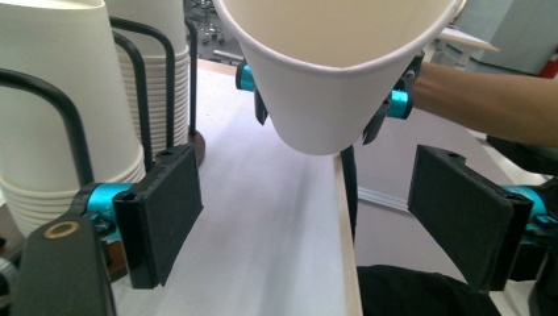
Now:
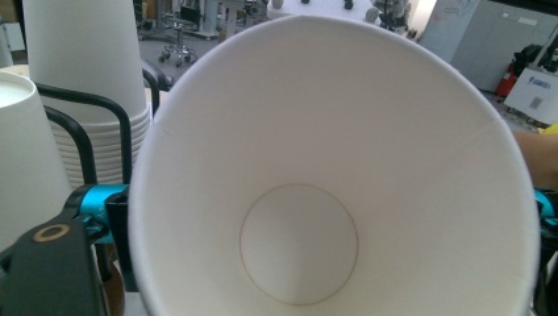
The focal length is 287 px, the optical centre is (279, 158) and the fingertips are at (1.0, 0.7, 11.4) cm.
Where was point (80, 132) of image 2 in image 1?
[136, 53]
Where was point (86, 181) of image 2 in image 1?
[140, 110]
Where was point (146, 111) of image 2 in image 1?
[186, 51]
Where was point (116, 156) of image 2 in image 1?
[163, 88]
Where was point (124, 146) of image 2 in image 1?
[169, 80]
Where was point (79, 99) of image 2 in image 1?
[135, 29]
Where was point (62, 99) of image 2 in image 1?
[122, 28]
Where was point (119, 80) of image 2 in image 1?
[166, 17]
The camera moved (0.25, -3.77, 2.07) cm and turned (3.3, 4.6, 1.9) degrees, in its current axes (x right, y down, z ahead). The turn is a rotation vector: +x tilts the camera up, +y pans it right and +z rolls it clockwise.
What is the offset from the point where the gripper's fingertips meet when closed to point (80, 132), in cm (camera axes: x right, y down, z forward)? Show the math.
Same point in image 1: (136, 53)
Lens distortion: small
Corrected for the turn = (136, 53) rotated by (-3.3, -4.6, -1.9) degrees = (106, 72)
Disparity in y = 72 − 132 = -60 px
Pixels from centre = 72 − 158 = -86 px
Depth = (focal length × move down − pixels from centre × move ahead) / disparity = (287 × (-3.77) − (-86) × 2.07) / (-60) = (-1081.99 − (-178.02)) / (-60) = -903.97 / (-60) = 15.1 cm
Right of the camera = (x − centre x) × depth / focal length = (80 − 279) × 15.1 / 287 = -10.5 cm
Down from the camera = (y − centre y) × depth / focal length = (132 − 158) × 15.1 / 287 = -1.4 cm
Offset = (right, down, depth) − fingertips = (-10.5, -1.4, 15.1) − (1.0, 0.7, 11.4) = (-11.5, -2.1, 3.7) cm
Between the fingers? no
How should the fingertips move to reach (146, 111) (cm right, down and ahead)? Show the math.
Same point in image 1: (186, 51)
Lens distortion: small
Corrected for the turn = (186, 51) rotated by (-3.3, -4.6, -1.9) degrees = (159, 70)
Disparity in y = 70 − 111 = -41 px
Pixels from centre = 70 − 158 = -88 px
Depth = (focal length × move down − pixels from centre × move ahead) / disparity = (287 × (-3.77) − (-88) × 2.07) / (-41) = (-1081.99 − (-182.16)) / (-41) = -899.83 / (-41) = 21.9 cm
Right of the camera = (x − centre x) × depth / focal length = (146 − 279) × 21.9 / 287 = -10.1 cm
Down from the camera = (y − centre y) × depth / focal length = (111 − 158) × 21.9 / 287 = -3.6 cm
Offset = (right, down, depth) − fingertips = (-10.1, -3.6, 21.9) − (1.0, 0.7, 11.4) = (-11.1, -4.3, 10.5) cm
Between the fingers? no
